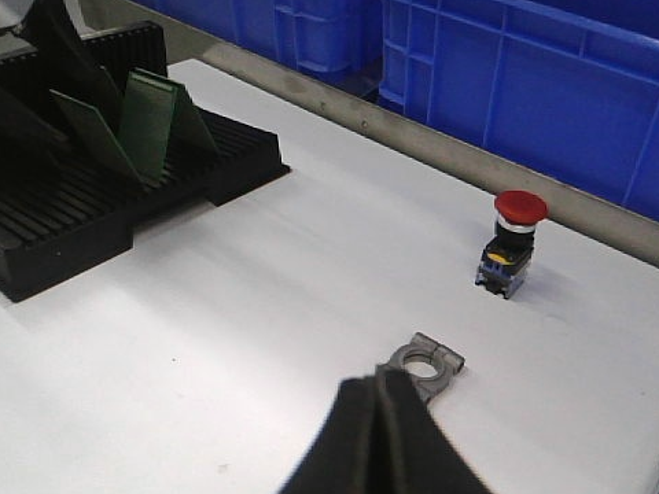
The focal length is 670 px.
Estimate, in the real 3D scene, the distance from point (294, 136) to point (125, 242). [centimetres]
Around 23.6 cm.
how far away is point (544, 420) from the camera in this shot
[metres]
It's 0.422 m away.
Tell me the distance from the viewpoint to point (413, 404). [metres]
I'd estimate 0.101 m.
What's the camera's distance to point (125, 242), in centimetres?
52.8 cm, roughly.
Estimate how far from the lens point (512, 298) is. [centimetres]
Looks like 51.5 cm.
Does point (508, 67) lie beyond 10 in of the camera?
Yes.
